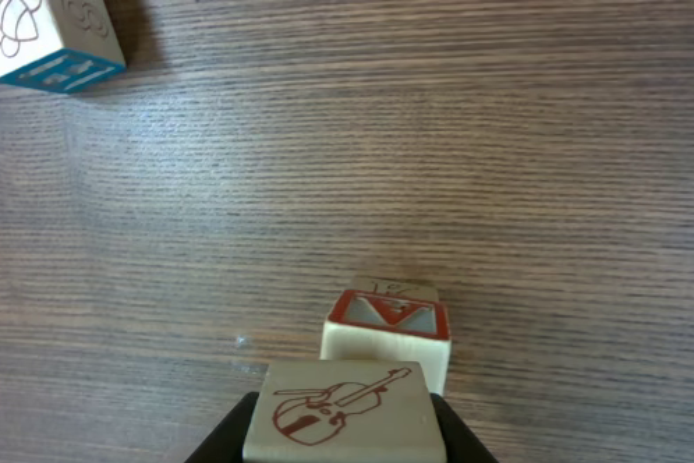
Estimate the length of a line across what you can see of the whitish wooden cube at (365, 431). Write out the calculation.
True span ≈ 3.2 cm
Endpoints: (248, 431), (439, 431)
Apparent span = 439 - 248 = 191 px
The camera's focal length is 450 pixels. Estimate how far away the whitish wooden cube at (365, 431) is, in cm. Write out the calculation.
Distance from the camera = focal length * true span / apparent span = 450 * 3.2 / 191 = 7.5 cm
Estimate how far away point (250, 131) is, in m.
0.161
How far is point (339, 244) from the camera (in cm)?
16.4
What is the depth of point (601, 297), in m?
0.152
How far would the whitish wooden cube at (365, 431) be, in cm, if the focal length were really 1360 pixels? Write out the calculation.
Distance from the camera = focal length * true span / apparent span = 1360 * 3.2 / 191 = 22.8 cm
